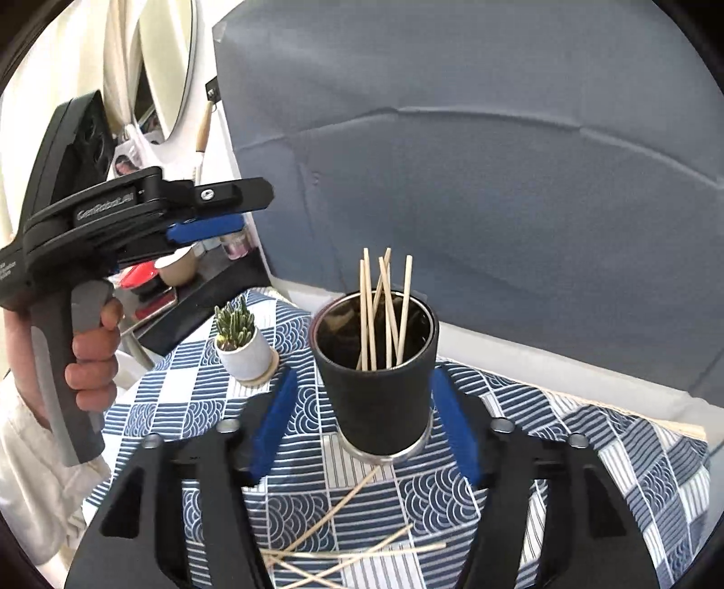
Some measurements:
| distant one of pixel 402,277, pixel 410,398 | pixel 402,277 |
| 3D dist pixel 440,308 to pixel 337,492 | 29.8 centimetres |
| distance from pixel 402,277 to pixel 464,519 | 34.4 centimetres |
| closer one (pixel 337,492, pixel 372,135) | pixel 337,492 |
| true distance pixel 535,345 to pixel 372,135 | 37.2 centimetres |
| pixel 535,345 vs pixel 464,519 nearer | pixel 464,519 |
